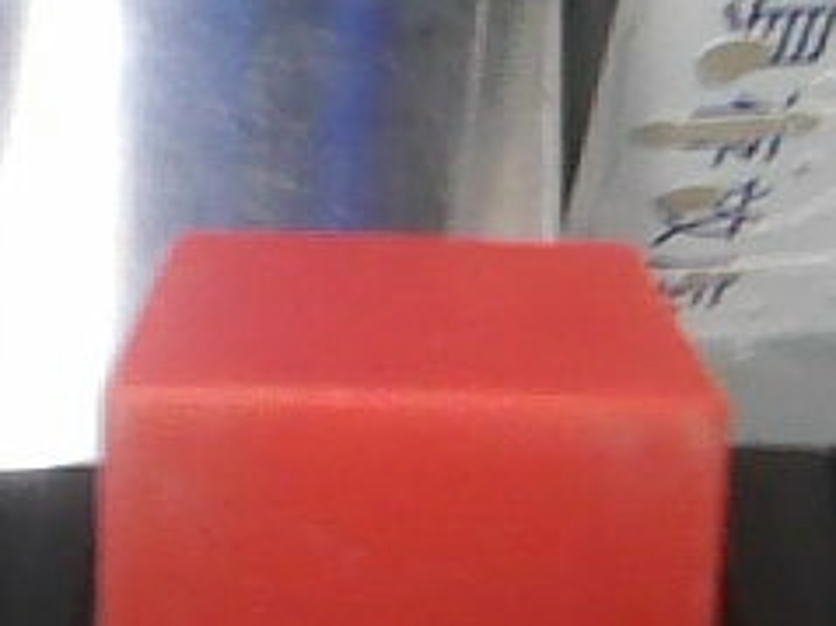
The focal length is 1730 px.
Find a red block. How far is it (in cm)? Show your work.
Position in the image: (411, 540)
Edges: (101, 588), (713, 610)
Size in pixels = √((713 − 101)² + (610 − 588)²) = 612 px
Physical size ≈ 3.3 cm
Depth = focal length × physical size ÷ size in pixels = 1730 × 3.3 ÷ 612 = 9.3 cm
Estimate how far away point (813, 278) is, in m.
1.143
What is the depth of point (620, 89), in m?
0.945
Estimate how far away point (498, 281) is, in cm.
11.5
